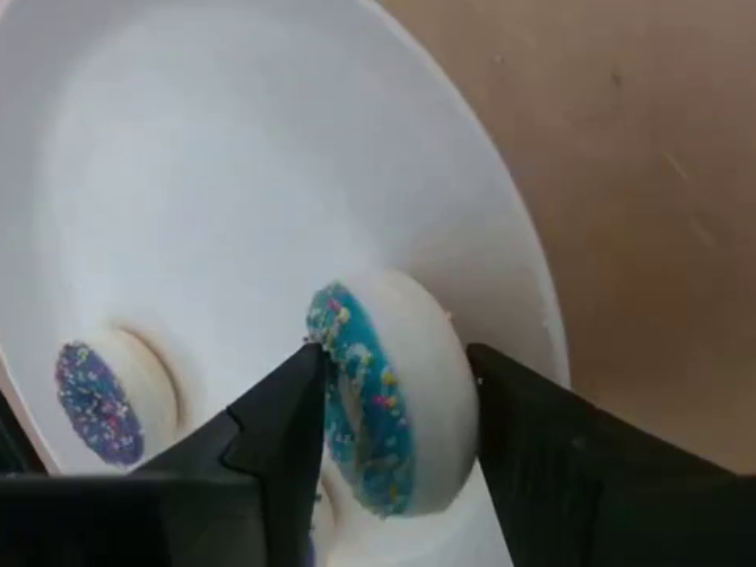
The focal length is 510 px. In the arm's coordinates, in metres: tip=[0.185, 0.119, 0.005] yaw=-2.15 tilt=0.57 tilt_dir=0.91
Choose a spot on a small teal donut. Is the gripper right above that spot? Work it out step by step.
Small teal donut: at (367, 432)
Spot straight below the gripper: (406, 366)
Offset right in the image ≈ 0.004 m
Offset up in the image ≈ -0.004 m
Image right, in the arm's axes = (cos(yaw), sin(yaw)) = (cos(-2.15), sin(-2.15)) = (-0.547, -0.837)
Image up, in the arm's axes = (-sin(yaw), cos(yaw)) = (0.837, -0.547)
Move = offset right × image right + offset up × image up = 0.004 × (-0.547, -0.837) + (-0.004) × (0.837, -0.547) = (-0.006, -0.001) m
Target = tip + move = (0.185, 0.119) + (-0.006, -0.001) = (0.179, 0.118) m
Length of the move = √((-0.006)² + (-0.001)²) = 0.006 m
Lined up (within 0.02 m)? 0.006 < 0.02, so yes
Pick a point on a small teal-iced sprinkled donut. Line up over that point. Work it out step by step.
Small teal-iced sprinkled donut: at (402, 400)
Spot straight below the gripper: (406, 366)
Offset right in the image ≈ 0.011 m
Offset up in the image ≈ 0.006 m (as if seen from straight overhead; perspective puts the point's pixel below the landing spot)
Image right, in the arm's axes = (cos(yaw), sin(yaw)) = (cos(-2.15), sin(-2.15)) = (-0.547, -0.837)
Image up, in the arm's axes = (-sin(yaw), cos(yaw)) = (0.837, -0.547)
Move = offset right × image right + offset up × image up = 0.011 × (-0.547, -0.837) + 0.006 × (0.837, -0.547) = (-0.001, -0.012) m
Target = tip + move = (0.185, 0.119) + (-0.001, -0.012) = (0.184, 0.107) m
Length of the move = √((-0.001)² + (-0.012)²) = 0.012 m
Lined up before the move (within 0.02 m)? 0.012 < 0.02, so yes
